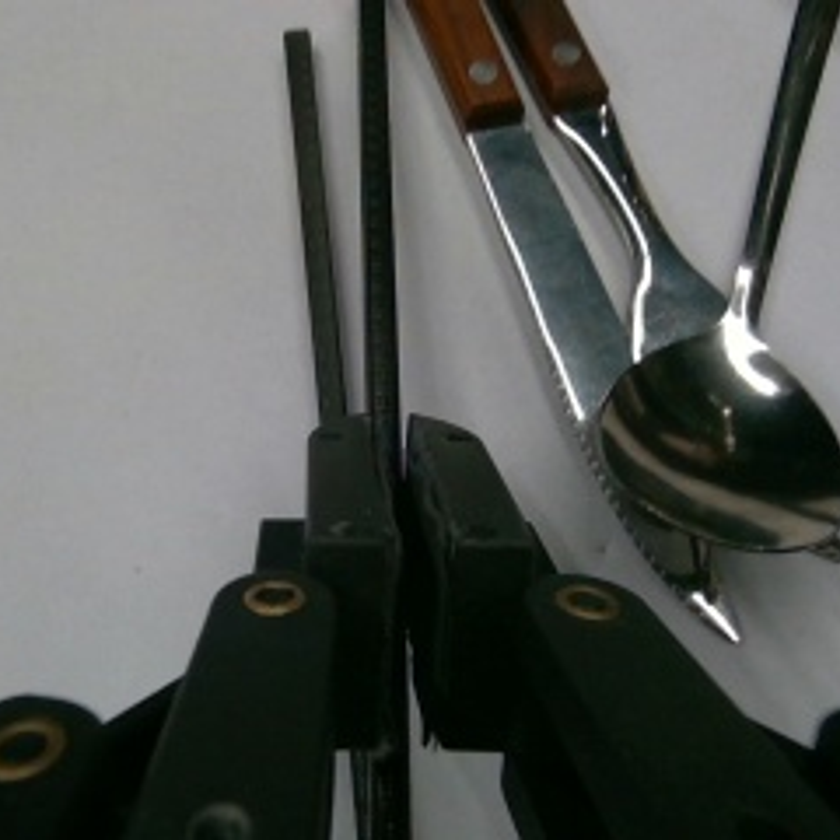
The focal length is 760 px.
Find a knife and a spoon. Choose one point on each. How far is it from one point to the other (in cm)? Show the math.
Knife: pixel (582, 330), depth ≈ 13.7 cm
Spoon: pixel (722, 449), depth ≈ 10.8 cm
Offset in the image plane ≈ 2.3 cm
Depth offset = 13.7 − 10.8 = 2.9 cm
Straight-line distance = √(offset in the image plane² + depth offset²) = √(2.3² + 2.9²) = 3.7 cm
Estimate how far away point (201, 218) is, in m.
0.158
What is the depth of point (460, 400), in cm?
13.6
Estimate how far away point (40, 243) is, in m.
0.159
